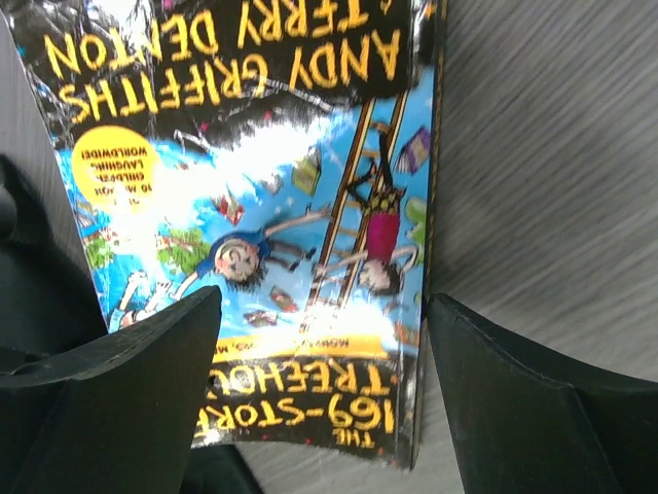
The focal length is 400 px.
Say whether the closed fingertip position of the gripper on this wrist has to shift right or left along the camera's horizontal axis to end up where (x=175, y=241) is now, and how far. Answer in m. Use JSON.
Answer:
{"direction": "left", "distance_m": 0.059}

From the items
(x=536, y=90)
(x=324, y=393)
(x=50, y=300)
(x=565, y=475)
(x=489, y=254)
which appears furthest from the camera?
(x=50, y=300)

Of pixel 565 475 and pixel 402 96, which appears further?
pixel 402 96

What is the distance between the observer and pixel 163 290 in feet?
0.56

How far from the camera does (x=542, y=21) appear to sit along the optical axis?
105 mm

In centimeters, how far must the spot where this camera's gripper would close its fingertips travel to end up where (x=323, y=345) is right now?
2.4

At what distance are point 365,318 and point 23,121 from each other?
27.9cm

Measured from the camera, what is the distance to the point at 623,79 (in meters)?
0.10

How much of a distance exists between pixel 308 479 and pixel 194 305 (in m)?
0.19

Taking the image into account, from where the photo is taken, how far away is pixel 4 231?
294mm

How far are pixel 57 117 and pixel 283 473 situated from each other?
0.821 feet

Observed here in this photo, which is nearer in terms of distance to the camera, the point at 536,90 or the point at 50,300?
the point at 536,90

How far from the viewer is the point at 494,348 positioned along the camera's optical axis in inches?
3.54

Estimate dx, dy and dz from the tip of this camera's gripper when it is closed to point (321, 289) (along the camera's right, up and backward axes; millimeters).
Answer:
(-1, 2, -2)

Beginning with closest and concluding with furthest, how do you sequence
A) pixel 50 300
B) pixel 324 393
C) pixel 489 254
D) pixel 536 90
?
pixel 536 90, pixel 489 254, pixel 324 393, pixel 50 300

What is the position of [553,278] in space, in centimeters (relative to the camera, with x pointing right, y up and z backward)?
(7.2, -1.0, -12.9)

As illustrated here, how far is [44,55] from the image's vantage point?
0.462ft

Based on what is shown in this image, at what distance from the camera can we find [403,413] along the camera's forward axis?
0.16 meters

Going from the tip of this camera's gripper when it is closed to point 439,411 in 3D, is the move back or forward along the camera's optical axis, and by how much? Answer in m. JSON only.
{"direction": "forward", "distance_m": 0.027}

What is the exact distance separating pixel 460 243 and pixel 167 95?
0.371 feet

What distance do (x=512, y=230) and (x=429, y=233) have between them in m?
0.03

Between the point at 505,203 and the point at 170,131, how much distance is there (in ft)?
0.38

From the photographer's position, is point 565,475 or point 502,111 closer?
point 565,475

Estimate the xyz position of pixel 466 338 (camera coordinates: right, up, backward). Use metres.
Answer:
(0.036, -0.024, -0.106)

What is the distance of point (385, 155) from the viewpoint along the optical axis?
124 millimetres

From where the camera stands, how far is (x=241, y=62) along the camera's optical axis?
0.12 meters

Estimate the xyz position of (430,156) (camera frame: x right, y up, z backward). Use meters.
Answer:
(0.030, 0.027, -0.121)
